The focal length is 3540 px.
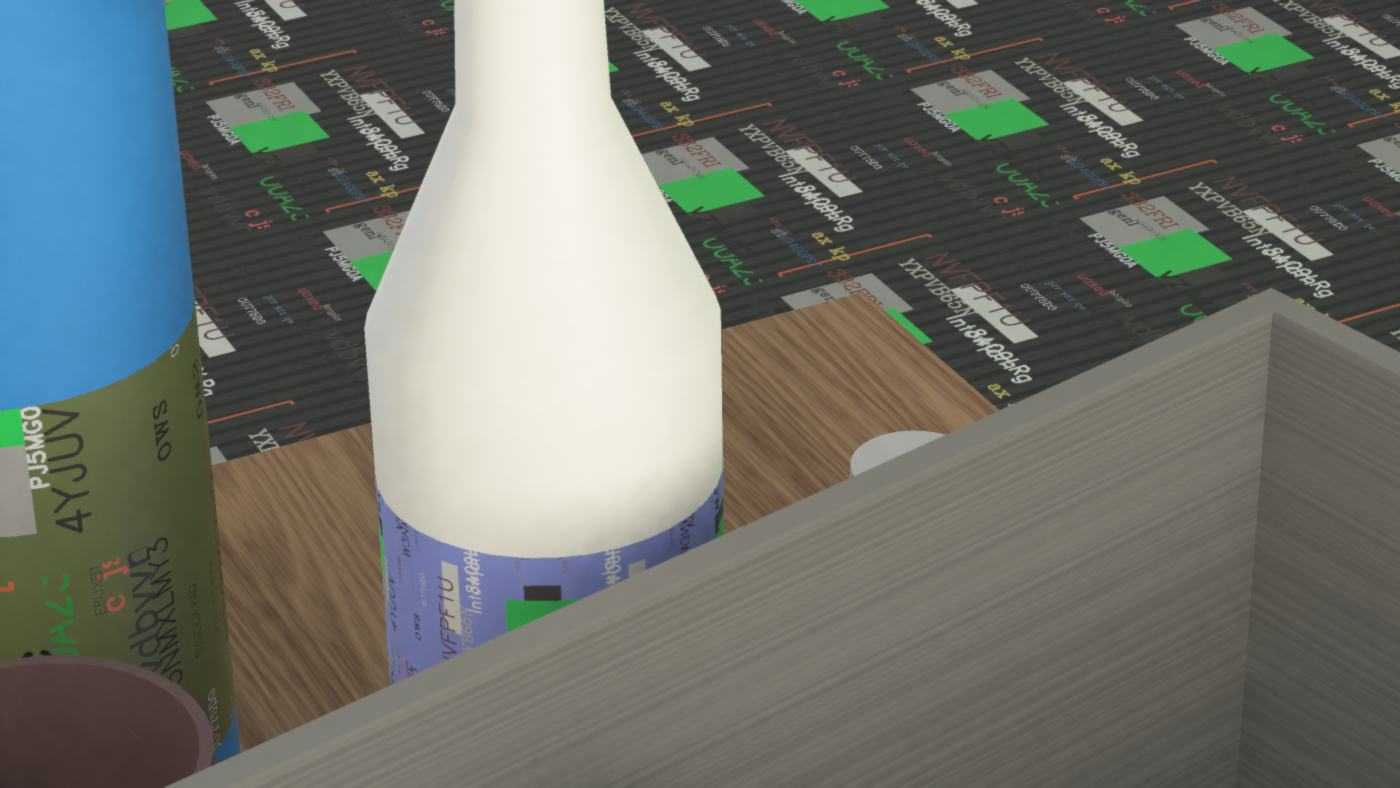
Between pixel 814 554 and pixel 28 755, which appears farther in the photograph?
pixel 28 755

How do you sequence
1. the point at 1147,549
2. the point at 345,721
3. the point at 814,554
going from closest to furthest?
the point at 345,721 < the point at 814,554 < the point at 1147,549

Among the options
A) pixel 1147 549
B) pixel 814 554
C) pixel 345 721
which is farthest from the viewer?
pixel 1147 549

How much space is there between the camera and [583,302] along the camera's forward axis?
0.721m

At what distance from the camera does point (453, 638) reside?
2.487ft

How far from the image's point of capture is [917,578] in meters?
0.743

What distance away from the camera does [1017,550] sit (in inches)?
29.97

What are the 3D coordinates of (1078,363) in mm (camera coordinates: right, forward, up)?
(251, 2347, 20)

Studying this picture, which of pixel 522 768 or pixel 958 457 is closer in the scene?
pixel 522 768

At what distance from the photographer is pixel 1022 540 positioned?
761 mm

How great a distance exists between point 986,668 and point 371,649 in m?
0.256

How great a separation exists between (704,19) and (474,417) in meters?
2.123

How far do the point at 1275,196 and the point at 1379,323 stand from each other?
0.630 feet

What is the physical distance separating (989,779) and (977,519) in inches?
2.81

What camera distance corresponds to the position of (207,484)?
0.843 metres

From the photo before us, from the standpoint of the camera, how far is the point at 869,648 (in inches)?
29.23

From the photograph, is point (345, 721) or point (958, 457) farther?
point (958, 457)

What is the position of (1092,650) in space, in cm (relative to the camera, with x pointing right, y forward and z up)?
(8.8, 79.3, -5.7)

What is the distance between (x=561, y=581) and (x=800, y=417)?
0.342 meters

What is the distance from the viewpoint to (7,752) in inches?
31.17

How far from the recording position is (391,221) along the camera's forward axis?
8.323ft

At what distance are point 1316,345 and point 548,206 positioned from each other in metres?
0.179

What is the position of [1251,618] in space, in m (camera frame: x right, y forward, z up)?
(0.129, 0.827, -0.052)
